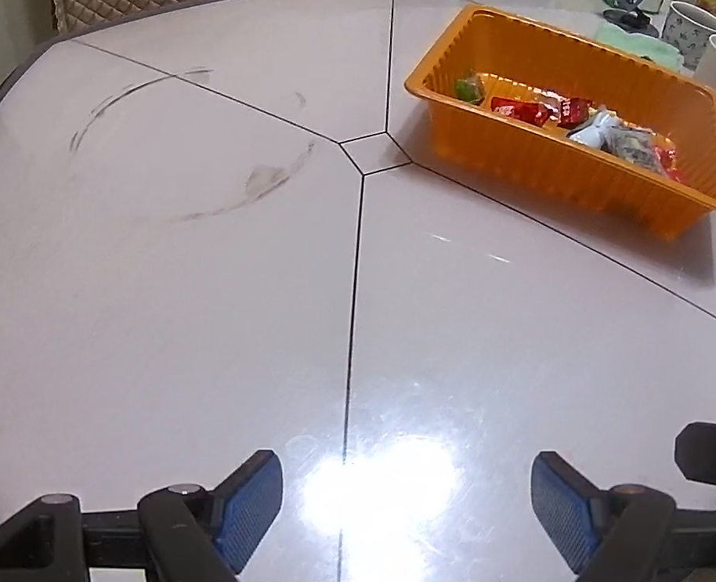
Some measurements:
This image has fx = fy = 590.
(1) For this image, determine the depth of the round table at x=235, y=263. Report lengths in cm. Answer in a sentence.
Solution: The round table at x=235, y=263 lies at roughly 38.3 centimeters from the camera.
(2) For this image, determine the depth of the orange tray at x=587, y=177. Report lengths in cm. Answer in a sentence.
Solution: The orange tray at x=587, y=177 lies at roughly 41.6 centimeters from the camera.
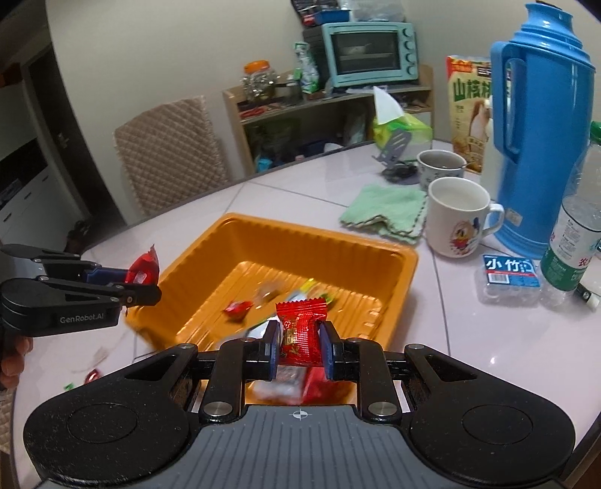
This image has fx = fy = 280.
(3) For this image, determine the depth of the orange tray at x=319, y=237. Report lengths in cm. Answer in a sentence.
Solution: The orange tray at x=319, y=237 lies at roughly 32.0 centimeters from the camera.
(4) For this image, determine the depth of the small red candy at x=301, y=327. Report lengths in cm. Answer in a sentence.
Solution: The small red candy at x=301, y=327 lies at roughly 14.2 centimeters from the camera.
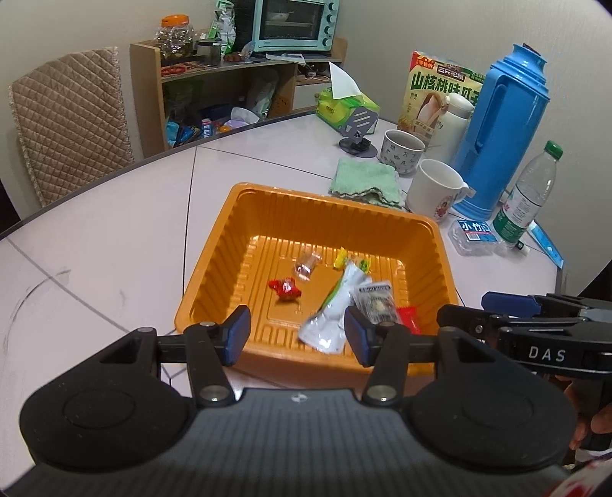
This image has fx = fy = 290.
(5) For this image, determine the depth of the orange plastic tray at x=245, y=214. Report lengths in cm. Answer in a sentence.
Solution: The orange plastic tray at x=245, y=214 lies at roughly 35.6 centimeters from the camera.
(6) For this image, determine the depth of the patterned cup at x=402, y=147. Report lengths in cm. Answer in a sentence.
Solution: The patterned cup at x=402, y=147 lies at roughly 49.2 centimeters from the camera.
